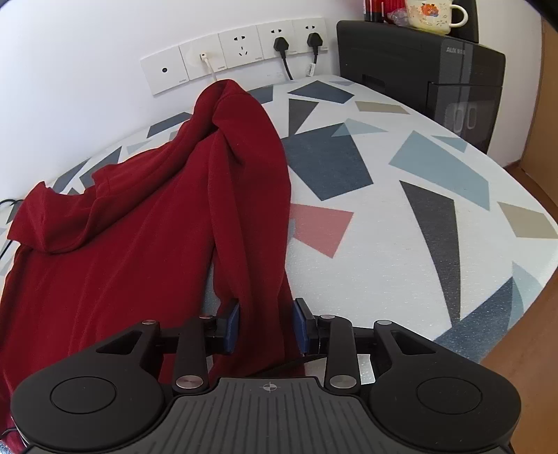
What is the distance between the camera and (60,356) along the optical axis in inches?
5.63

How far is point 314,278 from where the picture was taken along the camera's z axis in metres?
0.185

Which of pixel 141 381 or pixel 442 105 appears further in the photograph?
pixel 442 105

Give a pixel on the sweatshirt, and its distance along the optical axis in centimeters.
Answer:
(115, 251), 20.7 centimeters

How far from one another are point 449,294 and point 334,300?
0.287 feet

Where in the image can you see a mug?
(432, 13)

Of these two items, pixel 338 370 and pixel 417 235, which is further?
pixel 417 235

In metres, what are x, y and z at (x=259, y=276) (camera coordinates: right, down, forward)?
(-0.005, 0.021, 0.158)

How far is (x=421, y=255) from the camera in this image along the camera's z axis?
7.02 inches

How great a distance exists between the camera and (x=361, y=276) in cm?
17.8

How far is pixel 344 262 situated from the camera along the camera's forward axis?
189 millimetres

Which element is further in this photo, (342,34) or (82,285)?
(342,34)

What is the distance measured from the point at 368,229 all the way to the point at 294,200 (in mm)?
74

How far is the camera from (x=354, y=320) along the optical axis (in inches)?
6.23

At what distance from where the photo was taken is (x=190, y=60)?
433mm

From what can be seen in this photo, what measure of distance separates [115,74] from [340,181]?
50.4cm

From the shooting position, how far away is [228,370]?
127 millimetres

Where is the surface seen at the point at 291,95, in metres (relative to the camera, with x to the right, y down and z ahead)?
(0.048, -0.278, 0.441)

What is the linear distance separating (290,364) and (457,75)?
492 millimetres

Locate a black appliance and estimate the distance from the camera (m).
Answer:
[435, 70], 0.278 m
